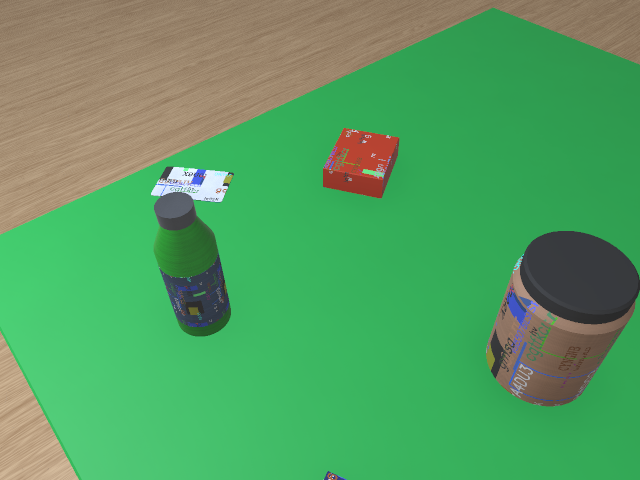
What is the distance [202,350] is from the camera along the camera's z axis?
0.498 metres

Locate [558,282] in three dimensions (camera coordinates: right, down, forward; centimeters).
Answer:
(16.4, 2.9, 38.2)

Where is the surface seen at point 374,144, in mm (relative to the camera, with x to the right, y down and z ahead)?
(64, -113, 658)

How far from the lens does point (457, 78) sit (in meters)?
0.815

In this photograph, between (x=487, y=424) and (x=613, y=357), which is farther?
(x=613, y=357)

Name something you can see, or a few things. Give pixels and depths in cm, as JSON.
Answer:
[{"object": "bottle", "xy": [190, 266], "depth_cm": 44.1}, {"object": "jar", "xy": [561, 316], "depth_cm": 37.6}]

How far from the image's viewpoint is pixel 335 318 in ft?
1.705

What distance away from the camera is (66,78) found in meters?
2.348

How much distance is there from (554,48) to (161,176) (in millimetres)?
634

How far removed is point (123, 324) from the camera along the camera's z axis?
0.519 meters

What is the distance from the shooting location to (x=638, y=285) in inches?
14.92

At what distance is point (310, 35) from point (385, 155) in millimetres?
2117

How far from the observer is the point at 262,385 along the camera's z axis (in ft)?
1.551

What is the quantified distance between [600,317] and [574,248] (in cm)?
5.8

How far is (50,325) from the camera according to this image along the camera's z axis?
1.707ft

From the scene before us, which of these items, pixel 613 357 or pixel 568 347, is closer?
pixel 568 347

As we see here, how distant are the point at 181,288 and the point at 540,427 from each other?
310 mm

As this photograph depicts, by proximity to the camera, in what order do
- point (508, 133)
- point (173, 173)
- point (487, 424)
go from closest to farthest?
point (487, 424), point (173, 173), point (508, 133)
